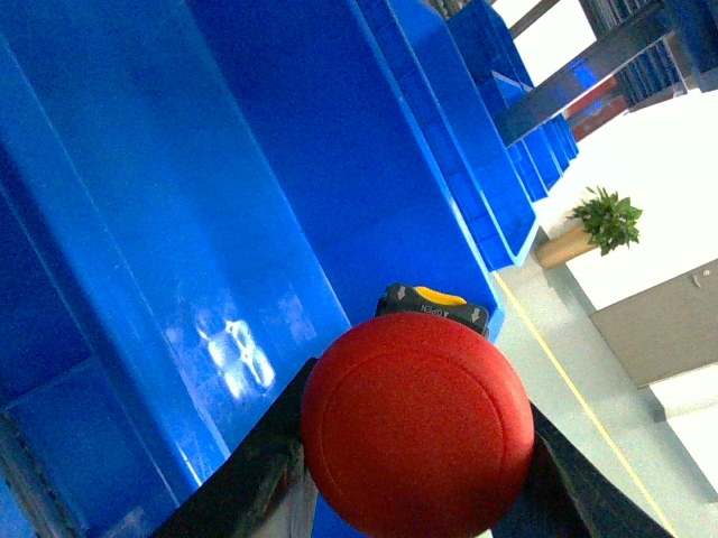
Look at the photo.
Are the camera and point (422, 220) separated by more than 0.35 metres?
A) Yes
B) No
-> A
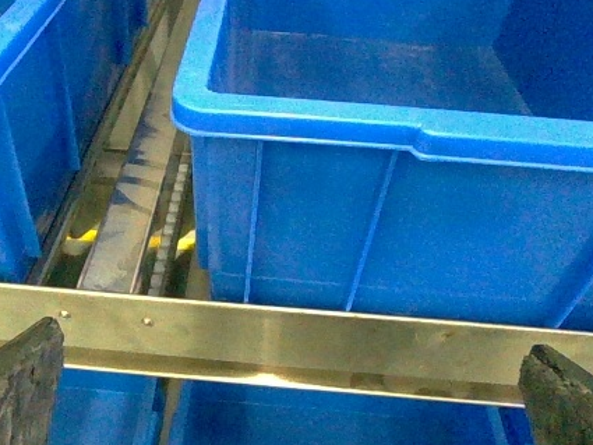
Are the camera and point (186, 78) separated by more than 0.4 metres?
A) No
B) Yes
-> A
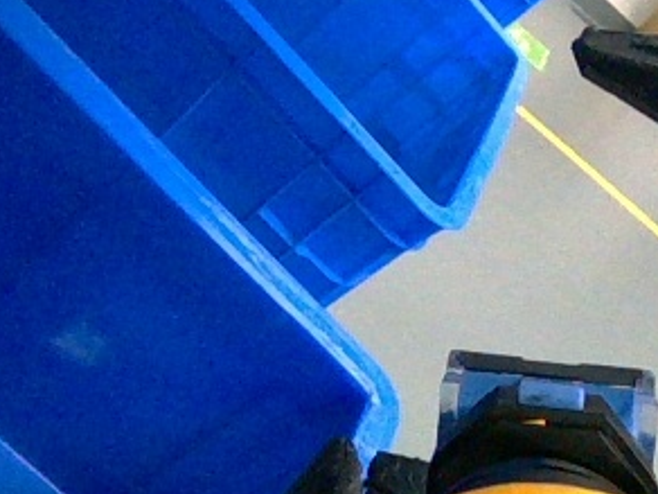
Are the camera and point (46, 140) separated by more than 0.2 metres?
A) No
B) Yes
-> B
